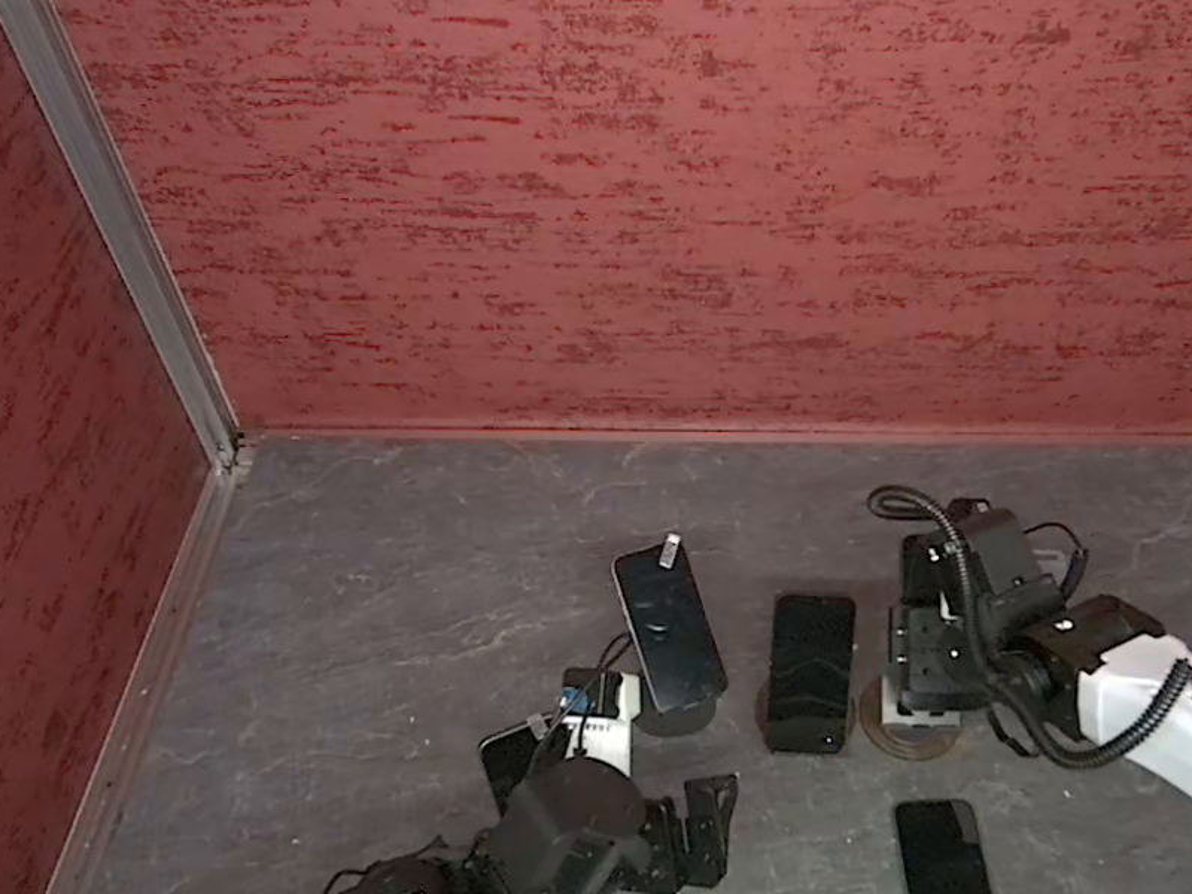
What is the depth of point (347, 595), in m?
1.096
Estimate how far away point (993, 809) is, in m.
0.952
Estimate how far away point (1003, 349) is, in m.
1.169
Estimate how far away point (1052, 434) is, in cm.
127.6
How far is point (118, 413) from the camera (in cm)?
106.0
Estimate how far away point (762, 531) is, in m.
1.158
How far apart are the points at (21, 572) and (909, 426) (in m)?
0.901
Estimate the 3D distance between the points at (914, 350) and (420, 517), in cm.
56.2
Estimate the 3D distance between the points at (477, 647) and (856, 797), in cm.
39.0
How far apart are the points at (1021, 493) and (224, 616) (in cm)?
85.0
